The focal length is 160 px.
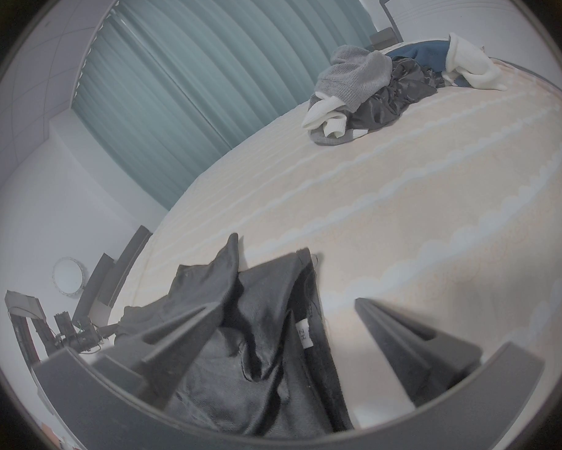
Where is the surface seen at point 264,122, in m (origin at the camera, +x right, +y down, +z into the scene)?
(-0.157, -0.933, 1.299)

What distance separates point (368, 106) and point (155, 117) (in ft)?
6.853

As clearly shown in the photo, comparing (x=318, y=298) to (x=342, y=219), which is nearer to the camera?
(x=318, y=298)

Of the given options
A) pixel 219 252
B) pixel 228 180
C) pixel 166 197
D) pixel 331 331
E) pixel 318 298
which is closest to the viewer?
pixel 331 331

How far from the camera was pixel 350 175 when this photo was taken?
0.179 meters

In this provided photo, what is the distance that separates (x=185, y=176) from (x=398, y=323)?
228.1cm

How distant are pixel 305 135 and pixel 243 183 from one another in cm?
19.9

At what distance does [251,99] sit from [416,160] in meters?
1.500

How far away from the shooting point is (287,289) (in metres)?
0.120

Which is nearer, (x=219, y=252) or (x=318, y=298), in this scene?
(x=318, y=298)

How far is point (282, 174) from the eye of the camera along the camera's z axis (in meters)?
0.286

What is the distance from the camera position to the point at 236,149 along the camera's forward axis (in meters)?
1.006

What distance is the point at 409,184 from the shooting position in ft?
0.402

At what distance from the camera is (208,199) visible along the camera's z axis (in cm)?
50.0

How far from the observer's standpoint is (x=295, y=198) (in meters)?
0.215

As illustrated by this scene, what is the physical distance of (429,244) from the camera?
0.086 meters

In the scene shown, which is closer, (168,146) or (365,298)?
(365,298)

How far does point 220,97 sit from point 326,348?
1.716 meters

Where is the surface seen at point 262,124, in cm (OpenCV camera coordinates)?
(-17.1, -92.5, 130.7)

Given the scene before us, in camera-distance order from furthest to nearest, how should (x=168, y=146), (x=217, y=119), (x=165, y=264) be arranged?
(x=168, y=146), (x=217, y=119), (x=165, y=264)

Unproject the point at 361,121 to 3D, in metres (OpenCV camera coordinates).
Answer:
(0.127, -0.163, 0.206)

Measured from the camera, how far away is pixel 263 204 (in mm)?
253

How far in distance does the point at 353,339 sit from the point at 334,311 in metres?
0.023
